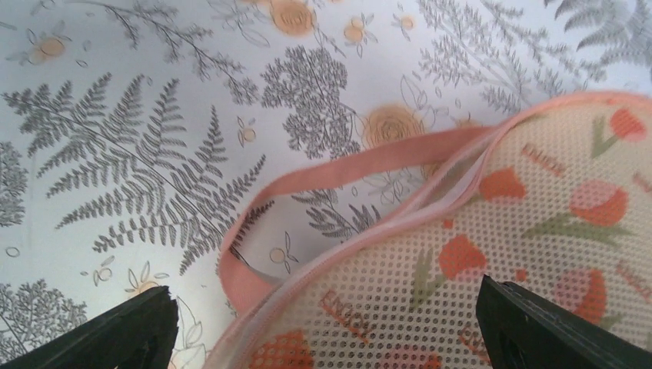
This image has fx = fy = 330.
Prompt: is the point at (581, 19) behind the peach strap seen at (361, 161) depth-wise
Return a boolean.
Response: True

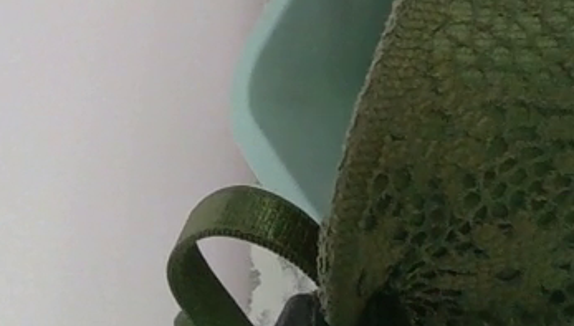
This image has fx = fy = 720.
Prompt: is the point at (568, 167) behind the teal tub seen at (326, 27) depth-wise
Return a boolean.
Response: False

